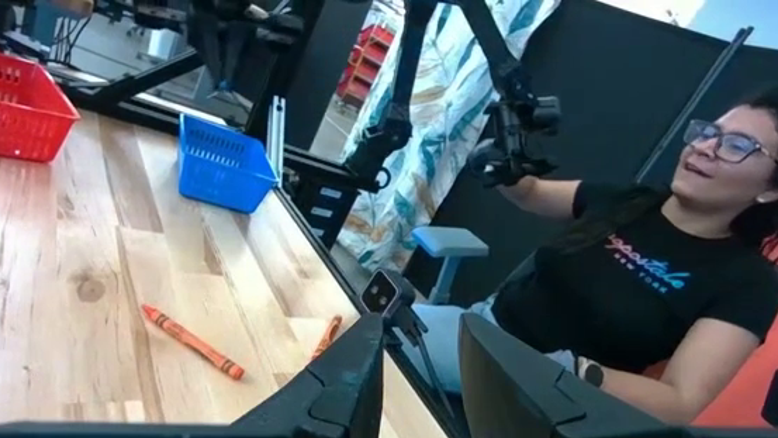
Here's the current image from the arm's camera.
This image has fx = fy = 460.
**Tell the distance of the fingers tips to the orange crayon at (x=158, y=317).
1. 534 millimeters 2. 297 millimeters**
2.

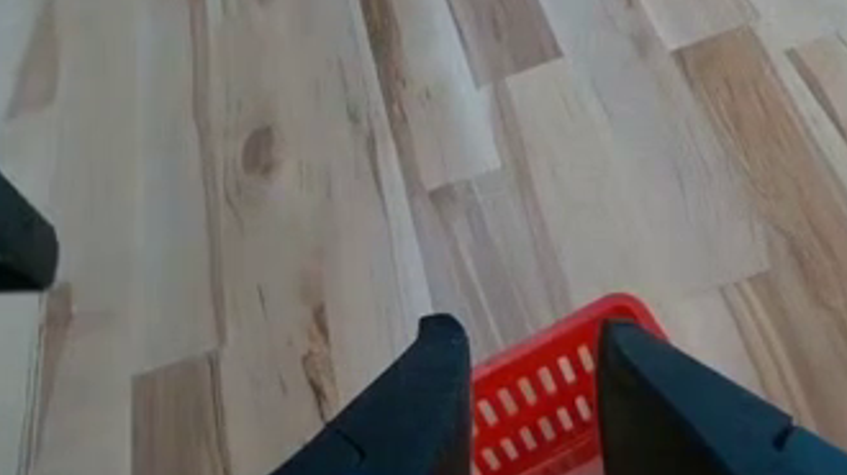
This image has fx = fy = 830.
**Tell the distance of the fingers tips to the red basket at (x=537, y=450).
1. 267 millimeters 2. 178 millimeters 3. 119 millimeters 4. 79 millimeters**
2.

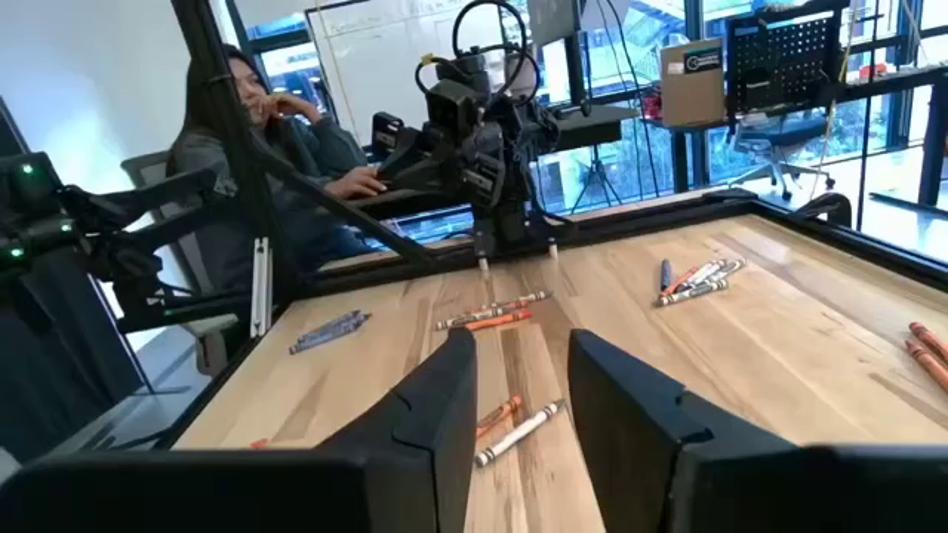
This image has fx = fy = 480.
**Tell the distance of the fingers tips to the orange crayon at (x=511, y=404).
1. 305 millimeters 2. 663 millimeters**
1.

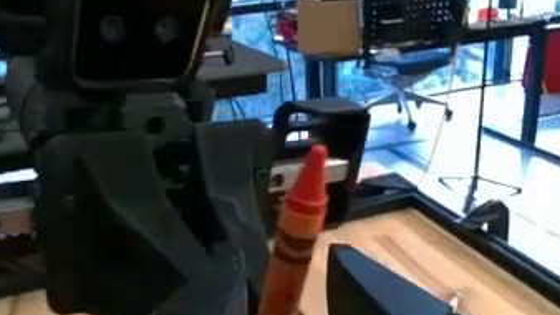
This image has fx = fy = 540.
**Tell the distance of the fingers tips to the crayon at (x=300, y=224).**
12 millimeters

